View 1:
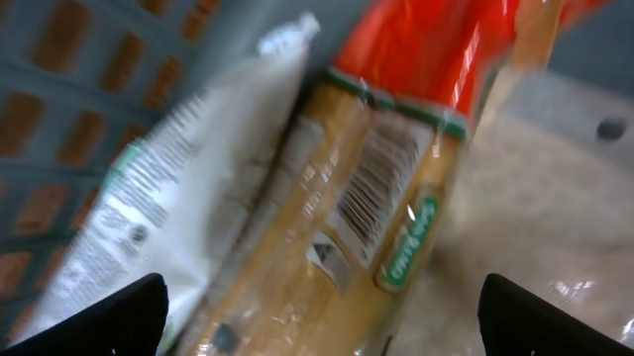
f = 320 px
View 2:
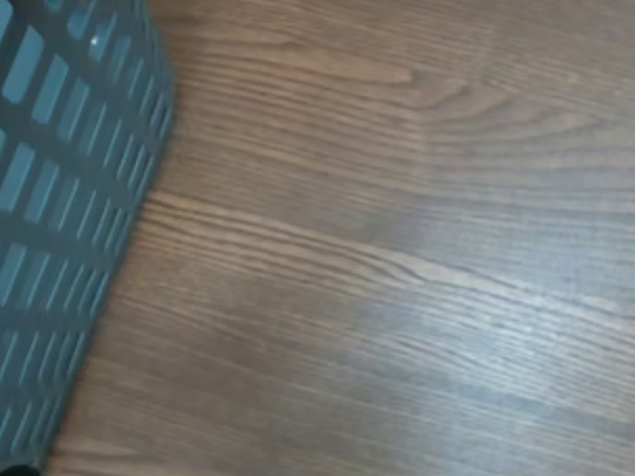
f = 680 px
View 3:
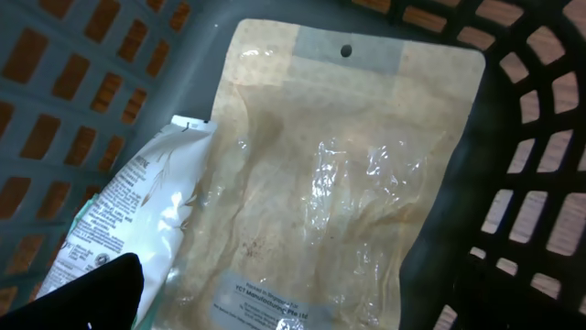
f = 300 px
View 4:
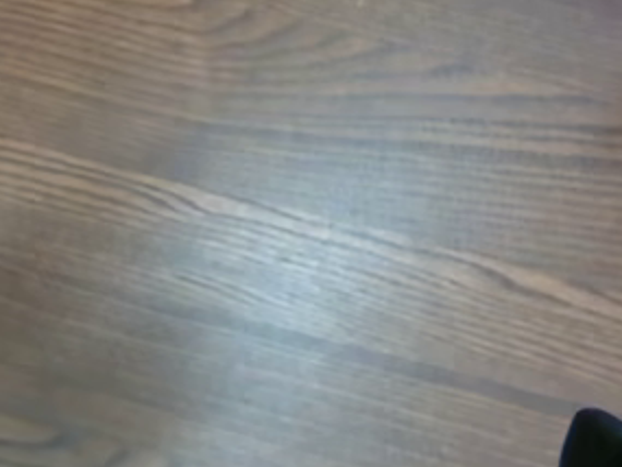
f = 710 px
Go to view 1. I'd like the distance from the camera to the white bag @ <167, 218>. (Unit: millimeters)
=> 123 millimetres
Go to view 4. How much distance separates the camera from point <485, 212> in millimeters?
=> 473 millimetres
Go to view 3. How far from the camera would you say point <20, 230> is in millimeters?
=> 165 millimetres
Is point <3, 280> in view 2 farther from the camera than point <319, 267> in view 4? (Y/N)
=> N
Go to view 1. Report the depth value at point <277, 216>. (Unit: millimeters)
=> 120 millimetres
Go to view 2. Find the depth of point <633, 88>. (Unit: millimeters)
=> 445 millimetres
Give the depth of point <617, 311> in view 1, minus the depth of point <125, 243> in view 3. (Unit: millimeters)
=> -72 millimetres
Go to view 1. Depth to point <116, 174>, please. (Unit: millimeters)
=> 127 millimetres
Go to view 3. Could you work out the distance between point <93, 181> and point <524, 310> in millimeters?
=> 228 millimetres
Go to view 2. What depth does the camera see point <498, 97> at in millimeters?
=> 453 millimetres
